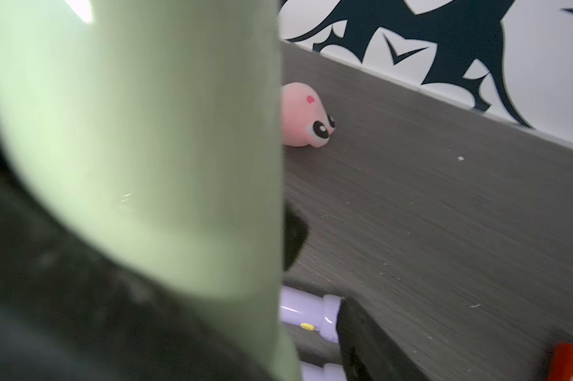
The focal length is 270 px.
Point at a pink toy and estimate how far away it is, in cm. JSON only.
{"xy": [307, 122], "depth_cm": 39.8}
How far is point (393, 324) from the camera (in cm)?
32.6
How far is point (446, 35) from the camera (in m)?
0.453
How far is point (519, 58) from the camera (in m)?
0.421
